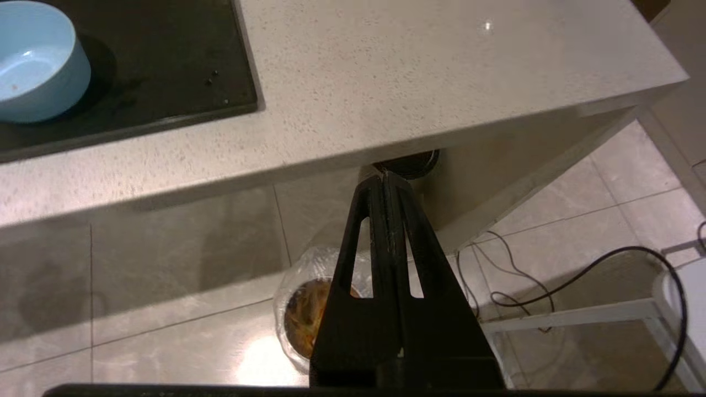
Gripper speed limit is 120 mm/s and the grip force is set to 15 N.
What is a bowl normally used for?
A bowl is normally used for holding food or liquid.
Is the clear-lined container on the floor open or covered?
It is open at the top, with brownish contents visible inside.
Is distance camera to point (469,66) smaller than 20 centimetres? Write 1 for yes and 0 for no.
0
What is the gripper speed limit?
120 mm/s
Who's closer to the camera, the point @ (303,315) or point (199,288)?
the point @ (303,315)
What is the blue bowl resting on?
The blue bowl is on a flat black surface on the counter.
